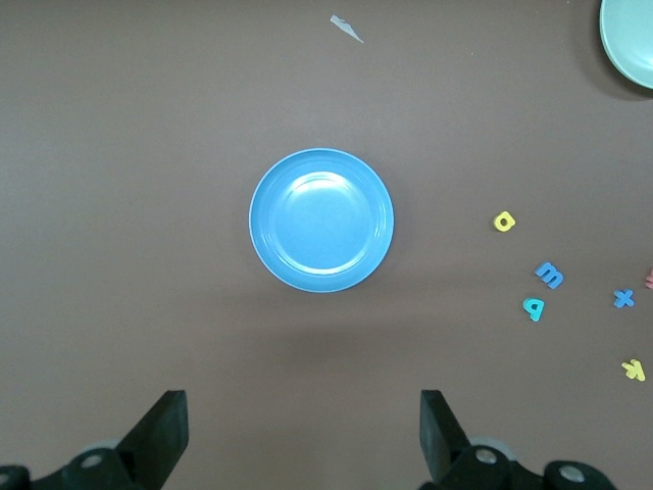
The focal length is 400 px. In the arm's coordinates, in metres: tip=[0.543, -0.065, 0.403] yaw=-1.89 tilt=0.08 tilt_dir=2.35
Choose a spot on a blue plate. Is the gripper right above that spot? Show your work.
Blue plate: at (321, 218)
Where the gripper would land: (332, 247)
Error right in the picture ~ -0.015 m
Error up in the picture ~ 0.041 m
Picture right, in the arm's axes = (cos(yaw), sin(yaw)) = (cos(-1.89), sin(-1.89)) = (-0.314, -0.949)
Picture up, in the arm's axes = (-sin(yaw), cos(yaw)) = (0.949, -0.314)
Move = error right * picture right + error up * picture up = -0.015 * (-0.314, -0.949) + 0.041 * (0.949, -0.314) = (0.044, 0.001) m
Target = tip + move = (0.543, -0.065) + (0.044, 0.001) = (0.587, -0.064) m
Distance to move = sqrt(0.044**2 + 0.001**2) = 0.044 m
Lined up (within 0.02 m)? 0.044 >= 0.02, so no
